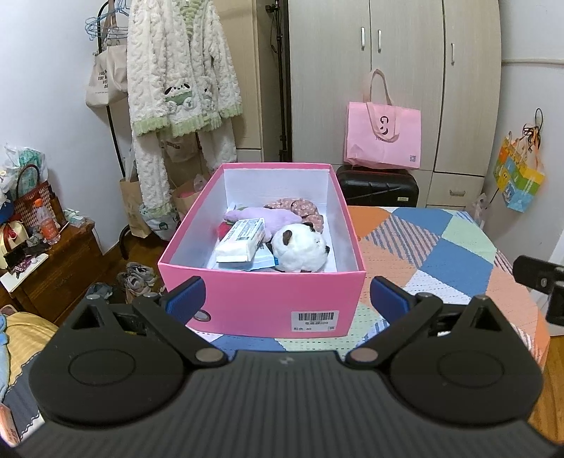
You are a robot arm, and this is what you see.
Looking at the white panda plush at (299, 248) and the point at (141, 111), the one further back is the point at (141, 111).
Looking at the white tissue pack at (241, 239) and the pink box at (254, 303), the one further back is the white tissue pack.
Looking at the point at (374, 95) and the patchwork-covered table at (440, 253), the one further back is the point at (374, 95).
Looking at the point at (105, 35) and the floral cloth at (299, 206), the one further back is the point at (105, 35).
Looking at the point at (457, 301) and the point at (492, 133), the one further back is the point at (492, 133).
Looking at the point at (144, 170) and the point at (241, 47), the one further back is the point at (241, 47).
